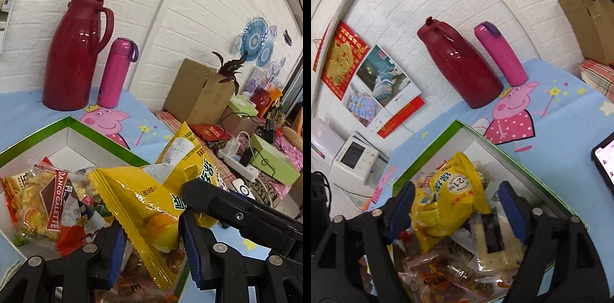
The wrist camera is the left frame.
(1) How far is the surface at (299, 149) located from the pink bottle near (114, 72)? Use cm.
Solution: In the real scene, the surface at (299, 149) and the pink bottle near (114, 72) are separated by 178.1 cm, point to point.
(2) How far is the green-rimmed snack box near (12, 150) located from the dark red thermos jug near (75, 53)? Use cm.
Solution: In the real scene, the green-rimmed snack box near (12, 150) and the dark red thermos jug near (75, 53) are separated by 27.3 cm, point to point.
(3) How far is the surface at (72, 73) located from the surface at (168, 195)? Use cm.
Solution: In the real scene, the surface at (72, 73) and the surface at (168, 195) are separated by 40.8 cm, point to point.
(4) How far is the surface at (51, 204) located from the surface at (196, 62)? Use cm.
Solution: In the real scene, the surface at (51, 204) and the surface at (196, 62) are separated by 70.3 cm, point to point.
